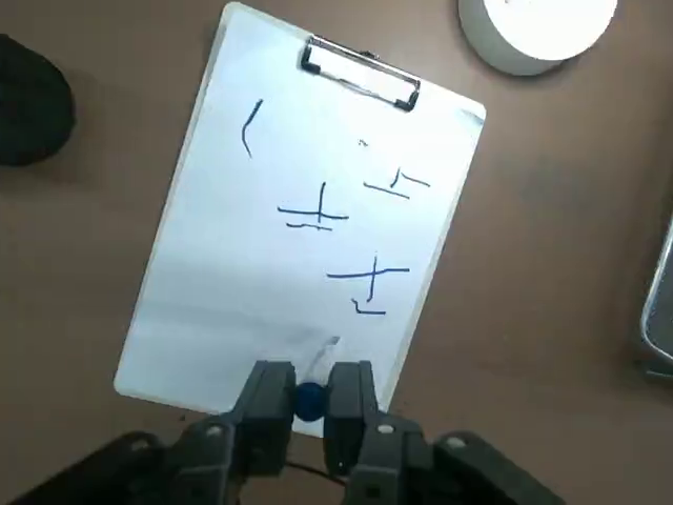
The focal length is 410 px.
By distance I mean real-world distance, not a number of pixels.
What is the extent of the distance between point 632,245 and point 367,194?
0.259 metres

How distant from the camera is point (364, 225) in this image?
331mm

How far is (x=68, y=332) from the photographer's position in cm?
30.4

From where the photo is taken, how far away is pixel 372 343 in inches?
13.55

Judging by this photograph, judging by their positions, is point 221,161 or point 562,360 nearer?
point 221,161

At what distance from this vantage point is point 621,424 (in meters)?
0.399

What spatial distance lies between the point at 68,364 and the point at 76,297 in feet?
0.172

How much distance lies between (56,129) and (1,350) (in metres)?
0.168

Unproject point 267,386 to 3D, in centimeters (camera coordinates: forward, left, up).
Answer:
(12.6, 2.2, -4.0)

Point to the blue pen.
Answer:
(308, 400)

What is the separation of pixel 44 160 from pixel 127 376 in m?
0.170

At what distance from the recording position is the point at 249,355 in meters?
0.328

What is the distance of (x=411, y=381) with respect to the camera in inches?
13.98

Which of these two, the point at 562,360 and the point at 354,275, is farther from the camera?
the point at 562,360

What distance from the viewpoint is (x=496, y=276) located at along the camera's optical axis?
357mm

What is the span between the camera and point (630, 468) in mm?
407

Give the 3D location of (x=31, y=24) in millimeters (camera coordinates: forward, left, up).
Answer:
(278, 212, 160)

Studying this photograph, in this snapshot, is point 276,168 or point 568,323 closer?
point 276,168
